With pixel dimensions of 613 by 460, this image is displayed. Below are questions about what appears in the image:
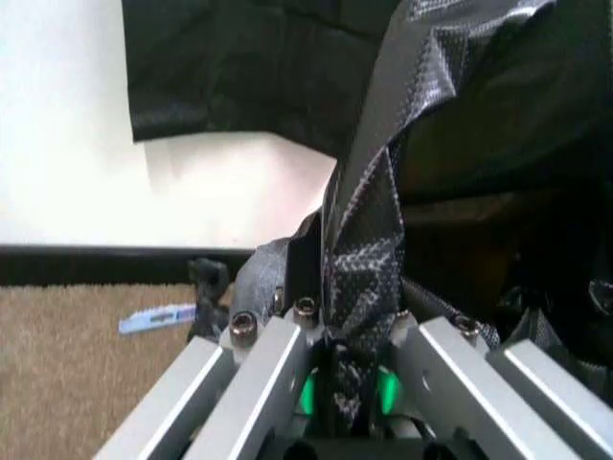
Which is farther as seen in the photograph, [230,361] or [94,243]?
[94,243]

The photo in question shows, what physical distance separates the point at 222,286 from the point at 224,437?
45.2 centimetres

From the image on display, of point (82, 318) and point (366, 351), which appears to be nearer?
point (366, 351)

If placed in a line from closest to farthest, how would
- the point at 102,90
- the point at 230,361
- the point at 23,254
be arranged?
the point at 230,361, the point at 102,90, the point at 23,254

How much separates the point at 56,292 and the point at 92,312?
2.14 inches

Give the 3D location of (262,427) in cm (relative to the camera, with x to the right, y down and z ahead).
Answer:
(-0.9, 3.0, 6.4)

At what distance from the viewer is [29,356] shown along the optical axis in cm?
37.0

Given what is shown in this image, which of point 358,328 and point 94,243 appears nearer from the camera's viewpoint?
point 358,328

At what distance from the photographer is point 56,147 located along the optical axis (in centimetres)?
35.0

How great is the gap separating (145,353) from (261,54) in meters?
0.323

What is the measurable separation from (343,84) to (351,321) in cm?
33.2

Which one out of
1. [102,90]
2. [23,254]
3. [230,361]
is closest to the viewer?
[230,361]

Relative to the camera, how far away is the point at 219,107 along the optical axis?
1.188ft

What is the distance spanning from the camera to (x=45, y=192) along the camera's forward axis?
371 mm

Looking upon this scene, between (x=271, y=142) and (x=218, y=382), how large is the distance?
374 millimetres

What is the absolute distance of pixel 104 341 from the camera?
0.407 metres

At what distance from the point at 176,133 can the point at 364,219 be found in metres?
0.319

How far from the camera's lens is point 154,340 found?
16.80 inches

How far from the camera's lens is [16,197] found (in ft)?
1.195

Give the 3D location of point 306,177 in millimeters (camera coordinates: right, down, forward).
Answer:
(4, -64, 478)

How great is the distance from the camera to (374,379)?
90 millimetres

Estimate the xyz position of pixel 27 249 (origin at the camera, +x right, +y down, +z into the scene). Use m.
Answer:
(-0.359, 0.015, 0.398)

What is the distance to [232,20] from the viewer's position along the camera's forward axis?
1.053ft
